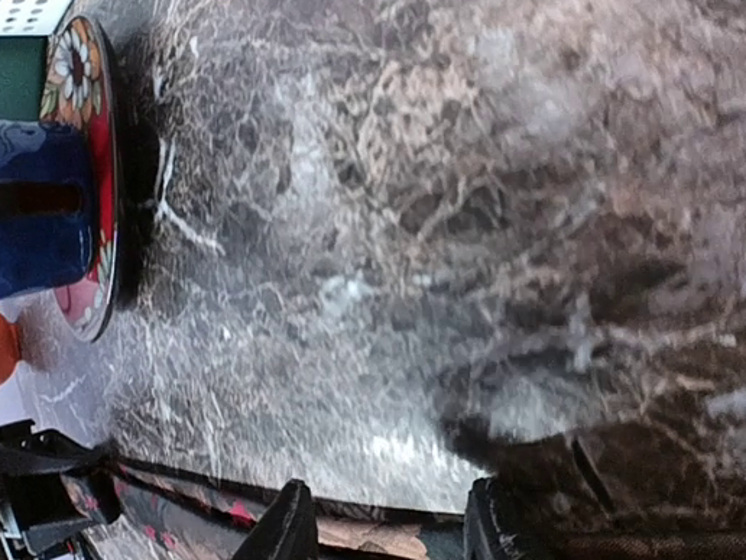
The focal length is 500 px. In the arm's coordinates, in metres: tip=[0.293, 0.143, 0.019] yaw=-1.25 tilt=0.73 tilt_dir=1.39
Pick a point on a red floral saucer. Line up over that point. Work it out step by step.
Red floral saucer: at (77, 91)
Where the gripper would land: (428, 475)
Offset right in the picture: about -0.214 m
Offset up in the picture: about 0.122 m
Picture right, in the arm's axes = (cos(yaw), sin(yaw)) = (cos(-1.25), sin(-1.25)) = (0.315, -0.949)
Picture up, in the arm's axes = (-sin(yaw), cos(yaw)) = (0.949, 0.315)
Move = offset right * picture right + offset up * picture up = -0.214 * (0.315, -0.949) + 0.122 * (0.949, 0.315) = (0.048, 0.242) m
New position = tip + move = (0.293, 0.143) + (0.048, 0.242) = (0.341, 0.385) m
Distance to move = sqrt(0.048^2 + 0.242^2) = 0.247 m
Already lined up (within 0.02 m)? 0.247 >= 0.02, so no
